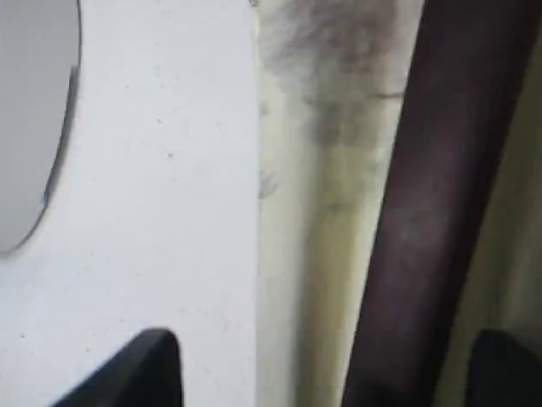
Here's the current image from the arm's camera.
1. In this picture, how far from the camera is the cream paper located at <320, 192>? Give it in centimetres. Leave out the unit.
13.0
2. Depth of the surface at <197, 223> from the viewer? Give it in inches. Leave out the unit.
8.4
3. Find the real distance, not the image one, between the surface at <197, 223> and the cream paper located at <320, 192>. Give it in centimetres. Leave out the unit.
8.8
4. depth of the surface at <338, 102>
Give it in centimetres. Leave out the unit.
12.8
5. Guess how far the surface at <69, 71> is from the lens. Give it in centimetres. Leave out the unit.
31.0
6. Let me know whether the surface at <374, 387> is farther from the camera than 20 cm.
no
